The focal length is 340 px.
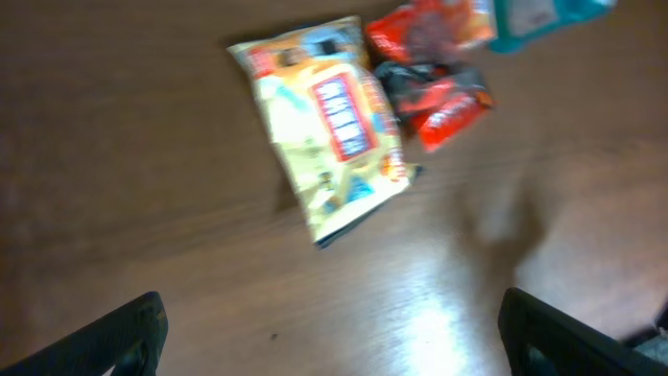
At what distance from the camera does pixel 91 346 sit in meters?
0.07

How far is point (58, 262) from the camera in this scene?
0.993 feet

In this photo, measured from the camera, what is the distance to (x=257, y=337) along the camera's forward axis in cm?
36.4

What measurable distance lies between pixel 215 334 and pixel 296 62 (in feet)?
0.95

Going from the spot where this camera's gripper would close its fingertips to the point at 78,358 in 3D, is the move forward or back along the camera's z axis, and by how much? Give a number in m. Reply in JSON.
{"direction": "back", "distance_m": 0.032}

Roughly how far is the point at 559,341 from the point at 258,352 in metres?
0.35

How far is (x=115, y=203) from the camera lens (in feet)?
1.03

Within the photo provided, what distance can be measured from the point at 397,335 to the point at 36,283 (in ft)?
1.24

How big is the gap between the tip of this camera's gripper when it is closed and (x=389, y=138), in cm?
26.4

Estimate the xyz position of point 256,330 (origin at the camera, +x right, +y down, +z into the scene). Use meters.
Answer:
(-0.085, 0.153, 0.364)

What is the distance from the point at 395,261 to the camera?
1.363 ft

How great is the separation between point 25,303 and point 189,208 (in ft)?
0.52

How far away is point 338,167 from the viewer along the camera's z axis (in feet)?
1.14

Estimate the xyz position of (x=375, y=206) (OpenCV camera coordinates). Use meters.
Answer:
(0.041, 0.018, 0.347)

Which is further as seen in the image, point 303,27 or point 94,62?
point 303,27

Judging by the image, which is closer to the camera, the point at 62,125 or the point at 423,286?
the point at 62,125

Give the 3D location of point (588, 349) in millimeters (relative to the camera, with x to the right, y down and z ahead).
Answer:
(48, 31, 64)

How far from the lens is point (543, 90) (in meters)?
0.48

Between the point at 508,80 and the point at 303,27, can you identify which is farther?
the point at 508,80

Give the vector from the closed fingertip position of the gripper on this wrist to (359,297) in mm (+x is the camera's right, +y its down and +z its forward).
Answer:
(30, 95, 307)

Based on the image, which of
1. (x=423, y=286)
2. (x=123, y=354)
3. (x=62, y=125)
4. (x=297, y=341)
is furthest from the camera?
(x=423, y=286)

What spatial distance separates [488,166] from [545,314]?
416 mm

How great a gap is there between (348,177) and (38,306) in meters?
0.30

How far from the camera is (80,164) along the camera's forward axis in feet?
1.00

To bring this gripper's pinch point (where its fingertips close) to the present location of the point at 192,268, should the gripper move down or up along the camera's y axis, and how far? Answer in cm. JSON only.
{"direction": "down", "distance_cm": 4.7}

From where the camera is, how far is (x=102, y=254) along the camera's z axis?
0.31 meters

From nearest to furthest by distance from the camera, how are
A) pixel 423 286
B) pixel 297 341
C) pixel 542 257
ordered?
pixel 297 341 < pixel 423 286 < pixel 542 257
